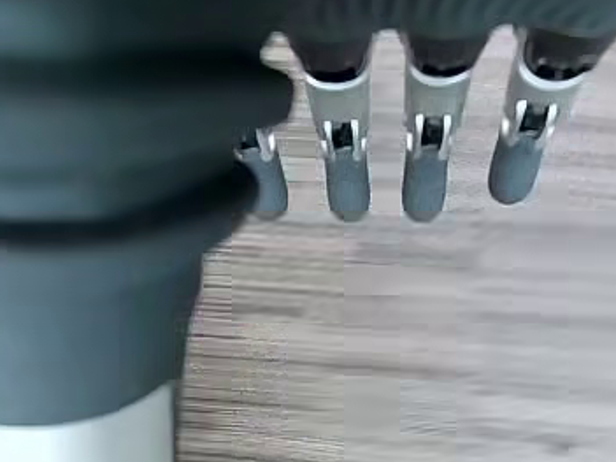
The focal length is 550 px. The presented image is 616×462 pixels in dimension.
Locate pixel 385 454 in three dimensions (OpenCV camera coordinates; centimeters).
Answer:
(6.0, 17.2, 40.7)

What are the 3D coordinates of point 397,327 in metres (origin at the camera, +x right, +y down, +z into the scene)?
(0.081, 0.086, 0.486)

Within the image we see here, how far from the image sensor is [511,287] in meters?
0.515

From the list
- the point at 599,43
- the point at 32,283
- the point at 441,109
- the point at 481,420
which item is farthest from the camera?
the point at 481,420

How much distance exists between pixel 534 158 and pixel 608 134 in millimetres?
543

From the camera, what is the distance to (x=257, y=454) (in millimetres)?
407

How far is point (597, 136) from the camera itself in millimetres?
636

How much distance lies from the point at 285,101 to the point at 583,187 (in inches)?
23.52

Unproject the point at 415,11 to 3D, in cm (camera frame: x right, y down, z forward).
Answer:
(1.4, -2.8, 7.7)

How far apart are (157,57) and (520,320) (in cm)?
49.4

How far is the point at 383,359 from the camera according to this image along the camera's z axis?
46.4 cm

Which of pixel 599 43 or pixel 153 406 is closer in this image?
pixel 153 406

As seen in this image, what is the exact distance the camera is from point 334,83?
16.3 centimetres

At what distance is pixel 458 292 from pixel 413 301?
45 millimetres

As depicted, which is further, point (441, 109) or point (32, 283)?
point (441, 109)

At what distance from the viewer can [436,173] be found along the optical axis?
179mm

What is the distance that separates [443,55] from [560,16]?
0.208 feet

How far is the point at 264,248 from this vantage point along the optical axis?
0.547 m

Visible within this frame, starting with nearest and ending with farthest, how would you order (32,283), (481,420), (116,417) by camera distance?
(32,283), (116,417), (481,420)

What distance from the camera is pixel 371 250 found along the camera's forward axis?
545 mm

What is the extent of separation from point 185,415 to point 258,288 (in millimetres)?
137

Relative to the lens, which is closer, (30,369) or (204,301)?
(30,369)

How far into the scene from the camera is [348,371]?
455 mm
